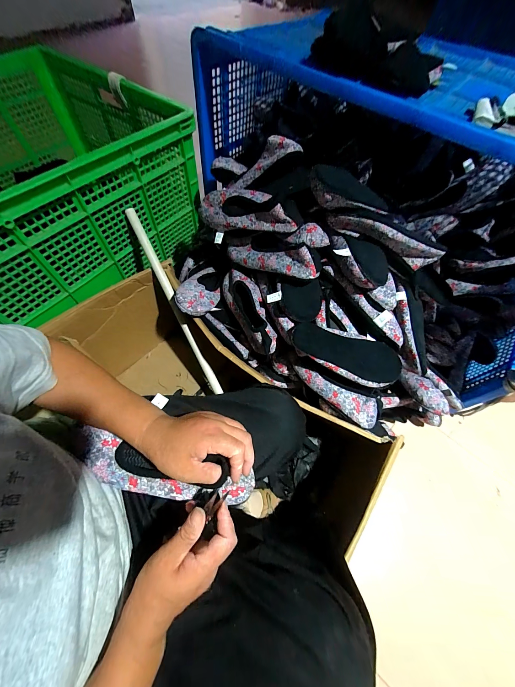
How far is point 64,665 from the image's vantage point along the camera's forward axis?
0.204 meters

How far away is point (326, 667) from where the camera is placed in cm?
25.6

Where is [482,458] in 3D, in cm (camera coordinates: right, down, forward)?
(71.3, 36.3, 81.4)

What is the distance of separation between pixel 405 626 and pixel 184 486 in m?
0.725

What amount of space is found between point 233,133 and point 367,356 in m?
0.752

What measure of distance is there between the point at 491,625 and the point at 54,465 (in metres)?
0.977

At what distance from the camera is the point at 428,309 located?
0.753 meters

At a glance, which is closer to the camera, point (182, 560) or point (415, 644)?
point (182, 560)

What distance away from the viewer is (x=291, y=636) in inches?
10.91

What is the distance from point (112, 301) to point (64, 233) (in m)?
0.177

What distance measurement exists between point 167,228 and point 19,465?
2.412 feet

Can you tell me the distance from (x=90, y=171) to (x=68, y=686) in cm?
74.8

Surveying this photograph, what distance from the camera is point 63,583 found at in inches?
8.69

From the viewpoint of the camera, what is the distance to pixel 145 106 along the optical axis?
700 mm

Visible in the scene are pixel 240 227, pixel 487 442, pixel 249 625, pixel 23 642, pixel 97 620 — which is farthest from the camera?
pixel 487 442

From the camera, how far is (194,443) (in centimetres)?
29.0

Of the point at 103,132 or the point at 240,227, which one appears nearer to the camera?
the point at 240,227

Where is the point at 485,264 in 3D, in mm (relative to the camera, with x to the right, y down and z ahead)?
(601, -209, 676)

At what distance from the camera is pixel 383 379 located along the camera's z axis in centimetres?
54.9

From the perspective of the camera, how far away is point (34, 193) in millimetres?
495

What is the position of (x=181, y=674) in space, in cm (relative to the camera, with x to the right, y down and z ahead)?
(-8.0, 34.9, 27.1)

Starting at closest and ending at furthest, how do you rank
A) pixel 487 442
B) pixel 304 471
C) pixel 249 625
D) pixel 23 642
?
1. pixel 23 642
2. pixel 249 625
3. pixel 304 471
4. pixel 487 442

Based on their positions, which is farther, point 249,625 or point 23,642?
point 249,625
